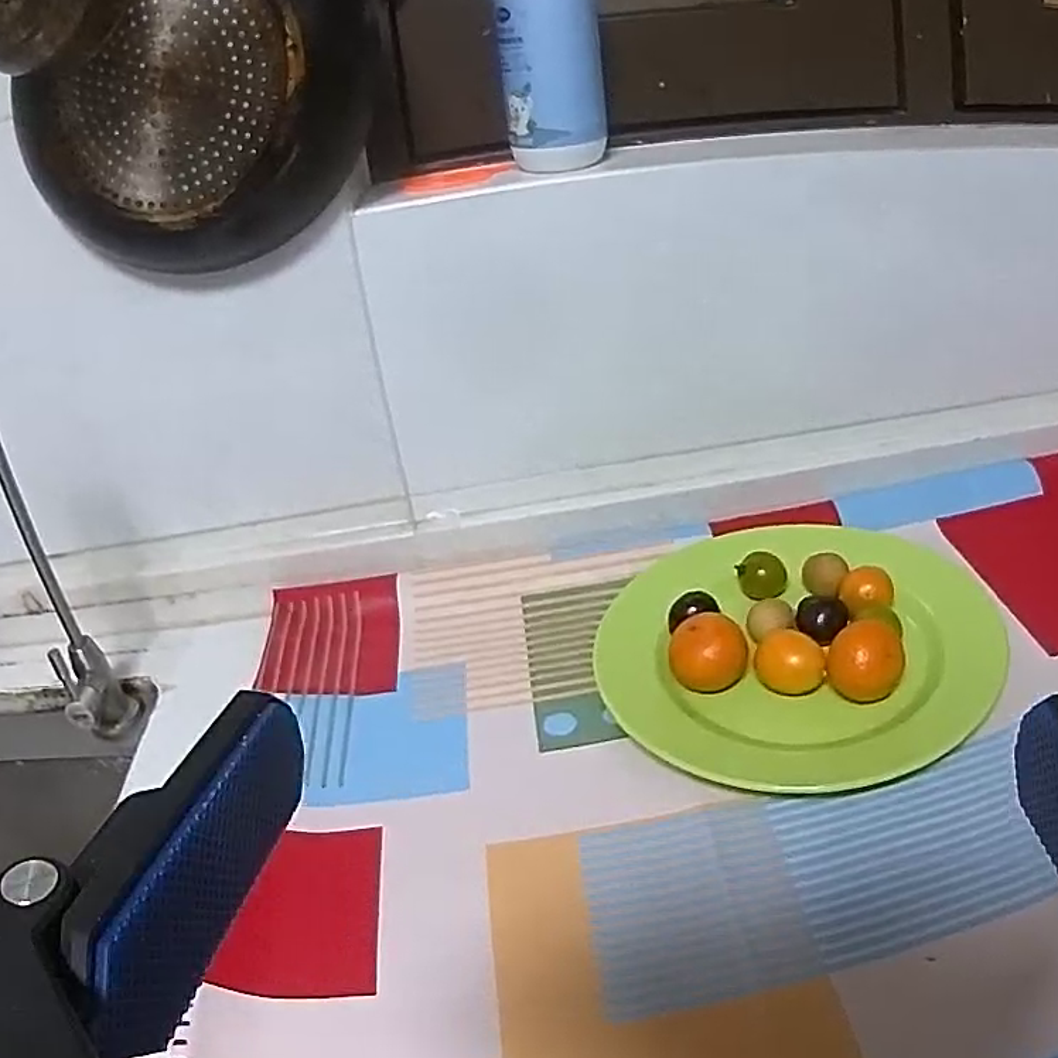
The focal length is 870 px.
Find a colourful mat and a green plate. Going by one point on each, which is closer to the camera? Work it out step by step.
Colourful mat: pixel (699, 1021), depth ≈ 27.2 cm
Green plate: pixel (932, 710), depth ≈ 39.5 cm
Compare the depths: 27.2 < 39.5
Closer: colourful mat
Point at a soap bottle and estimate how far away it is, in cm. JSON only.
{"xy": [550, 38], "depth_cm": 44.5}
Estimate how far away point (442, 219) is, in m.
0.473
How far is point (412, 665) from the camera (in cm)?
48.1
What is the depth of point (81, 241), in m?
0.429
